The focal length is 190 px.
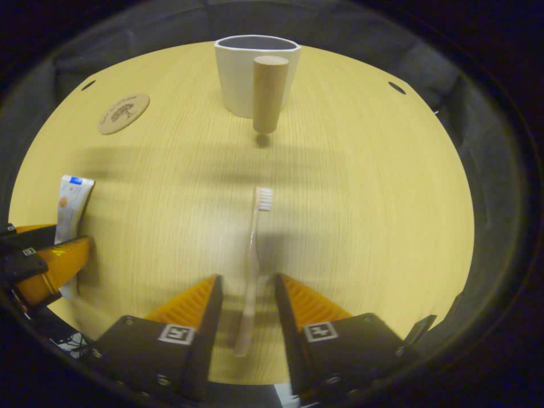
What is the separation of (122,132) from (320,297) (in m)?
0.294

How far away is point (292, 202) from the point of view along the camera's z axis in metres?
0.164

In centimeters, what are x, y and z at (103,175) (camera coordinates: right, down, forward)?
(-19.3, -4.0, 14.0)

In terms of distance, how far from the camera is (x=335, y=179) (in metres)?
0.177

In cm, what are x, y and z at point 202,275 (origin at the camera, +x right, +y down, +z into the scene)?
(-5.7, 6.9, 13.5)

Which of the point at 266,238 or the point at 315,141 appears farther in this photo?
the point at 315,141

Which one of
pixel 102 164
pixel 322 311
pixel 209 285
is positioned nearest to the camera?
pixel 322 311

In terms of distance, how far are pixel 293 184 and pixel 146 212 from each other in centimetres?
14.3

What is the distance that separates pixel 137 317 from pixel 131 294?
31mm

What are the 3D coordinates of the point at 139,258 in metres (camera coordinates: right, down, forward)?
(-0.120, 0.057, 0.128)

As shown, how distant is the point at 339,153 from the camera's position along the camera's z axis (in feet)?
0.614

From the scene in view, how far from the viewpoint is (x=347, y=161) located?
0.186 metres

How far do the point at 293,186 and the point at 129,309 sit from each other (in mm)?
221

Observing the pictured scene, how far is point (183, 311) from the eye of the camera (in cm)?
8.1

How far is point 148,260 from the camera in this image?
5.10 inches

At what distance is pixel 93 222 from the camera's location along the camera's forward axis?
4.93 inches

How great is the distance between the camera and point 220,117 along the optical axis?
18.0cm

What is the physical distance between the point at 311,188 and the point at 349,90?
0.234m

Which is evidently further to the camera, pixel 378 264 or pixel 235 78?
pixel 378 264

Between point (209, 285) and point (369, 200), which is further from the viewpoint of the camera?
point (369, 200)

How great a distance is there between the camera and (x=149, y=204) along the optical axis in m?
0.143

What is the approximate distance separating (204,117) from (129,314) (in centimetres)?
26.2

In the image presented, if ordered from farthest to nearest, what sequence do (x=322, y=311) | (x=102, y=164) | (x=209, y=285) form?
(x=102, y=164), (x=209, y=285), (x=322, y=311)
